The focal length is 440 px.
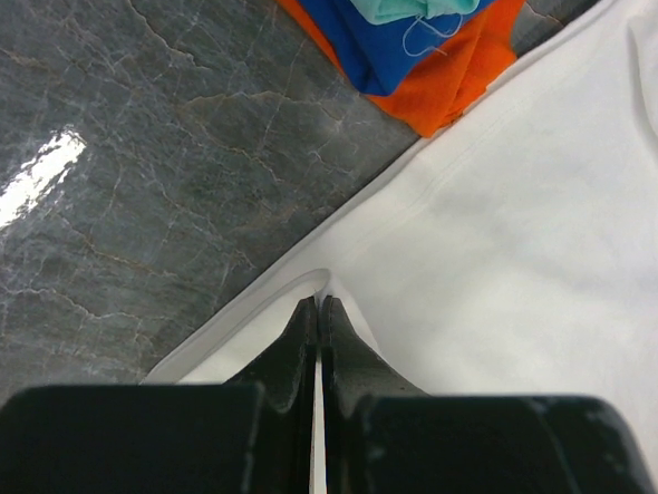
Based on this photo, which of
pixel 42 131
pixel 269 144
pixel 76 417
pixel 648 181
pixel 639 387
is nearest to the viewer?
pixel 76 417

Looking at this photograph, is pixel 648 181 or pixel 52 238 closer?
pixel 52 238

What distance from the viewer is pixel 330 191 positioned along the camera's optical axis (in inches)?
7.27

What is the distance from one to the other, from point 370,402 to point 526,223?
0.731 ft

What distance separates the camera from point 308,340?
102mm

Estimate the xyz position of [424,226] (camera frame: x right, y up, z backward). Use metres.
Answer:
(0.044, 0.009, -0.205)

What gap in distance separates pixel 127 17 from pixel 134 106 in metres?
0.028

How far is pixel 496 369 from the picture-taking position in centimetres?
24.7

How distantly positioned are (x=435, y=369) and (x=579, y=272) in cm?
10.7

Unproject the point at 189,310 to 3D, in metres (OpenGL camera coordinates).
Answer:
(-0.056, -0.025, -0.173)

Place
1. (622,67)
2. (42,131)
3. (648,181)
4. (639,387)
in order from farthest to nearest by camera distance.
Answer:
1. (639,387)
2. (648,181)
3. (622,67)
4. (42,131)

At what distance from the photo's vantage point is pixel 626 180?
0.254 metres

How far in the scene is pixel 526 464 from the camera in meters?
0.030

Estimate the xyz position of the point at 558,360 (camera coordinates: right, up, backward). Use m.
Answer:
(0.141, -0.070, -0.267)

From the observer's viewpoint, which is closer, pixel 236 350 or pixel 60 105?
pixel 60 105

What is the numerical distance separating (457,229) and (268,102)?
10.8 centimetres

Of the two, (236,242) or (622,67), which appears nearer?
(236,242)

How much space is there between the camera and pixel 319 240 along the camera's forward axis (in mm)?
187

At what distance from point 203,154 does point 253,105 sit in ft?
0.087

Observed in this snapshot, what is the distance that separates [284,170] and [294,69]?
0.038 meters

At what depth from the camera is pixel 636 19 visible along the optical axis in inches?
9.00

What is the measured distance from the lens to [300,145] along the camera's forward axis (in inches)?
6.90

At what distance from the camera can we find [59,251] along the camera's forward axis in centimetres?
15.0
